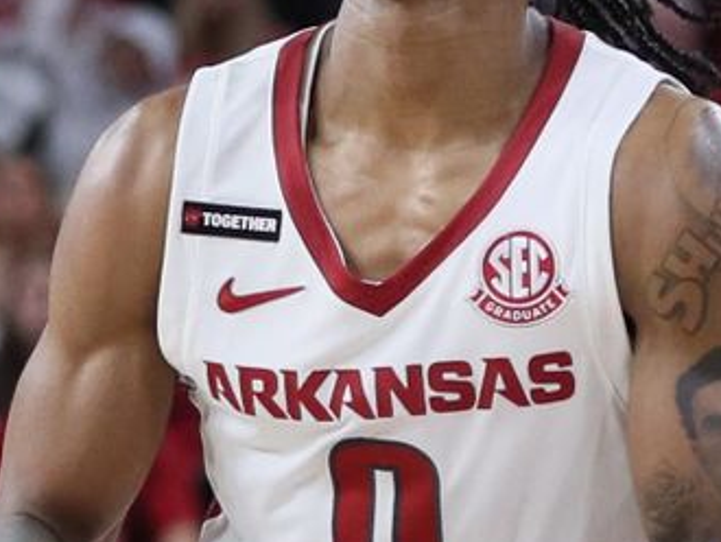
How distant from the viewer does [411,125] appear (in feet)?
14.3

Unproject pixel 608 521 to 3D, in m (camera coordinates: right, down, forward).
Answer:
(0.32, 0.32, 4.26)

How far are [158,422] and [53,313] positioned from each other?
202 millimetres

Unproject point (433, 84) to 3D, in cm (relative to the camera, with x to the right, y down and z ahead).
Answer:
(10, -24, 436)

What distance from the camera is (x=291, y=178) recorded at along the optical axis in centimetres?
431

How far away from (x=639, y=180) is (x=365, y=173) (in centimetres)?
37

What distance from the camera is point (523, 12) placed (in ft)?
14.5

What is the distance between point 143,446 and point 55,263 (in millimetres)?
277

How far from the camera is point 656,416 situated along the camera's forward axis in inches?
162

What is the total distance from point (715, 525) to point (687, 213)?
39 cm

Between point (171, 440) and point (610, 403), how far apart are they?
18.8 ft

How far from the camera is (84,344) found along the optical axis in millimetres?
4374

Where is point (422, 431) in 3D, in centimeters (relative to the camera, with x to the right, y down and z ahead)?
(8, 20, 419)

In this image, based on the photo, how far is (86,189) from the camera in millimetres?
4382

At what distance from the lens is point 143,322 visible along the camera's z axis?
437 cm

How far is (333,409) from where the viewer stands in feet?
13.8

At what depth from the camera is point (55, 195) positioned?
1182 cm

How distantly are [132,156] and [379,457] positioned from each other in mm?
529
